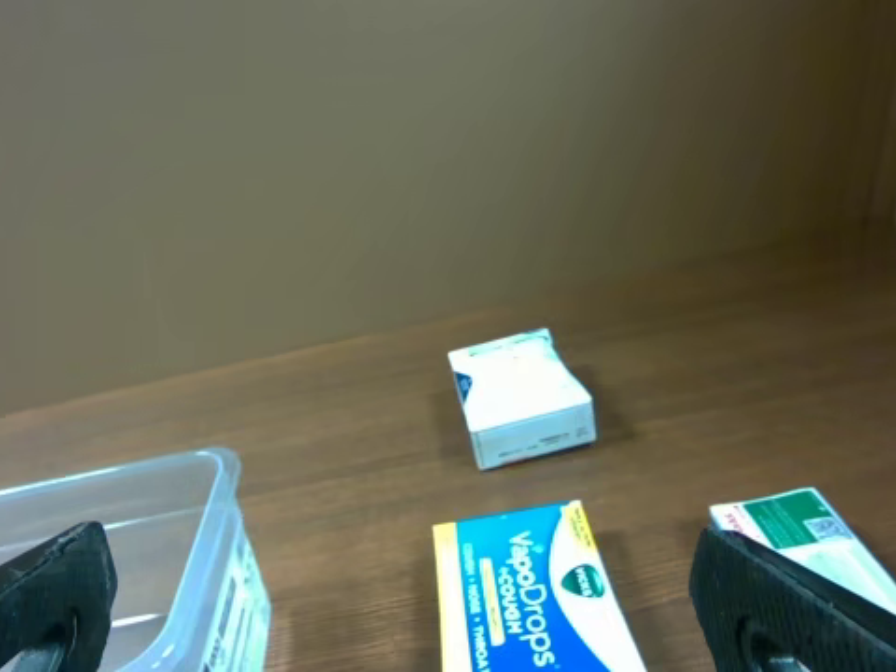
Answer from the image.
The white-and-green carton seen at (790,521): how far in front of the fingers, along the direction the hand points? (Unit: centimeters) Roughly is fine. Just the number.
15
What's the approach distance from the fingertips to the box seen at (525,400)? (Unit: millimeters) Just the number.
274
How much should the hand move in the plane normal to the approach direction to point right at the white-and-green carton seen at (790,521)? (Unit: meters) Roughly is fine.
0.17 to the right, then 0.13 down
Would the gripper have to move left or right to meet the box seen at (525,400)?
right
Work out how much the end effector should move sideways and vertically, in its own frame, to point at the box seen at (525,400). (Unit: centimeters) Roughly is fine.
7 to the right, then 13 down
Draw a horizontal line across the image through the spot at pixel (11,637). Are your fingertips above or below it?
above
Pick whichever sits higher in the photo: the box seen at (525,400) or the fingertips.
the box seen at (525,400)
